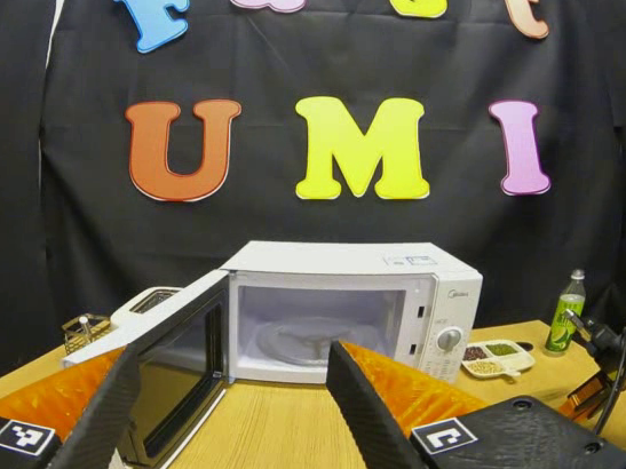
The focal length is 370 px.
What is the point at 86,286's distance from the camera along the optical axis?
34.27 inches

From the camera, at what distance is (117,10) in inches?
30.38

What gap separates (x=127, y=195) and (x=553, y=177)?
1150 millimetres

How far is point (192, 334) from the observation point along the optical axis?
1.332ft

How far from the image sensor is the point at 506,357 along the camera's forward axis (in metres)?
0.610

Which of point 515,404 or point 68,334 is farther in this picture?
point 68,334

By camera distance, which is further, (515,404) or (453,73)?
(453,73)

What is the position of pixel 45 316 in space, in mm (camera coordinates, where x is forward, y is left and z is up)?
(810, 733, -293)

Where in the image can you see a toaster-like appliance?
(144, 302)

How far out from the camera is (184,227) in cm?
85.8

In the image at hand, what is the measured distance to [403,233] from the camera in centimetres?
88.2

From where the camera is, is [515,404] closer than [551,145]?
Yes

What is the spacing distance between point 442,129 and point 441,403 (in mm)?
890

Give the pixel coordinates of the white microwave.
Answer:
(350, 308)

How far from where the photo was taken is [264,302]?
0.592 metres

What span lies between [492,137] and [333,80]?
0.451 metres

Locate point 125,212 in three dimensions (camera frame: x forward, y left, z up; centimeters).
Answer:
(84.0, 47.4, 5.7)

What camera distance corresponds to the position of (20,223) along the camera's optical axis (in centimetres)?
72.6

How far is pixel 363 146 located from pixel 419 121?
170 millimetres
